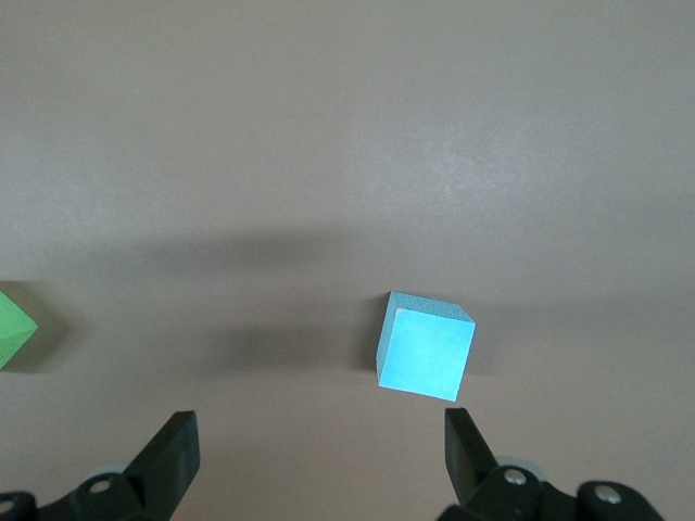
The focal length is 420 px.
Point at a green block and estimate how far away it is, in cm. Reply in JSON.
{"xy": [17, 326], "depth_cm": 35.7}
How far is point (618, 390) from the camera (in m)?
0.360
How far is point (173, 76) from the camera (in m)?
0.340
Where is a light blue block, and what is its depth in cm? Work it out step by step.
Pixel: (426, 339)
Edge pixels: (415, 392), (434, 299)
Span in the image = √((434 − 415)² + (392 − 299)²) = 95 px
Actual span ≈ 7.4 cm
Depth = focal length × actual span ÷ span in the image = 420 × 7.4 ÷ 95 = 32.7 cm
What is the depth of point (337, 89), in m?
0.336
